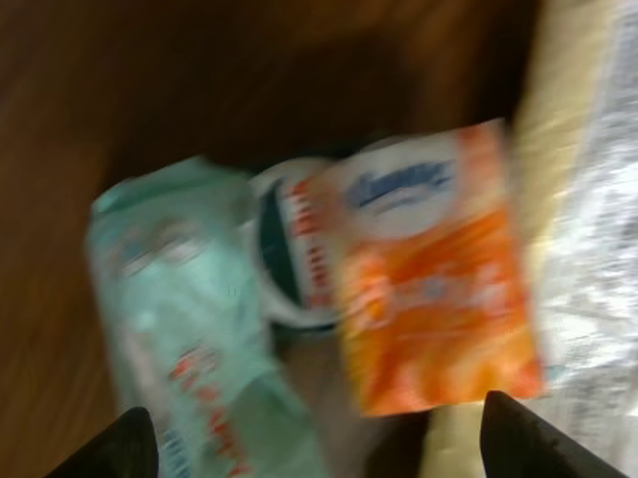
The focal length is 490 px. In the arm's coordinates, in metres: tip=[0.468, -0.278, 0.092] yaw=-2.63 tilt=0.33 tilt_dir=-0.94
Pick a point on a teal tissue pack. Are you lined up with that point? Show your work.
Teal tissue pack: pixel (195, 371)
Spot straight below the gripper: (318, 329)
Offset right in the picture ~ -0.037 m
Offset up in the picture ~ -0.005 m
Picture right, in the arm's axes = (cos(yaw), sin(yaw)) = (cos(-2.63), sin(-2.63)) = (-0.872, -0.490)
Picture up, in the arm's axes = (-sin(yaw), cos(yaw)) = (0.490, -0.872)
Move = offset right * picture right + offset up * picture up = -0.037 * (-0.872, -0.490) + (-0.005) * (0.490, -0.872) = (0.030, 0.022) m
Target = tip + move = (0.468, -0.278) + (0.030, 0.022) = (0.498, -0.256) m
Distance to move = sqrt(0.030**2 + 0.022**2) = 0.037 m
Lined up (within 0.02 m)? 0.037 >= 0.02, so no
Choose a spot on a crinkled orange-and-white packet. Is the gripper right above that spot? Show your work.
Crinkled orange-and-white packet: pixel (430, 291)
Spot straight below the gripper: (318, 329)
Offset right in the picture ~ 0.031 m
Offset up in the picture ~ 0.024 m
Picture right, in the arm's axes = (cos(yaw), sin(yaw)) = (cos(-2.63), sin(-2.63)) = (-0.872, -0.490)
Picture up, in the arm's axes = (-sin(yaw), cos(yaw)) = (0.490, -0.872)
Move = offset right * picture right + offset up * picture up = 0.031 * (-0.872, -0.490) + 0.024 * (0.490, -0.872) = (-0.015, -0.036) m
Target = tip + move = (0.468, -0.278) + (-0.015, -0.036) = (0.453, -0.314) m
Distance to move = sqrt((-0.015)**2 + (-0.036)**2) = 0.039 m
Lined up (within 0.02 m)? 0.039 >= 0.02, so no
